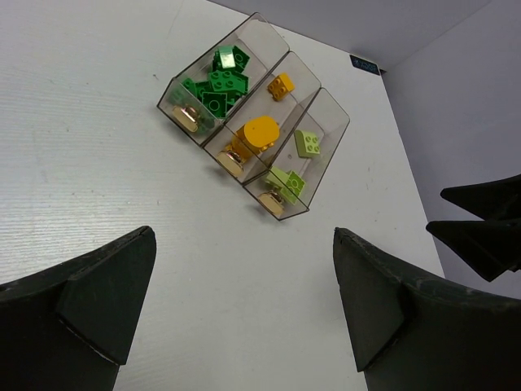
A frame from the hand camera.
How much space is there between your fingertips and the green lego at 308,148? 40.5 centimetres
Advance the TCP 20 centimetres along its approach direction: would it remain short of the orange-yellow brick? Answer yes or no. Yes
How far do I need to slide sideways to line up with the orange-yellow brick? 4.7 centimetres right
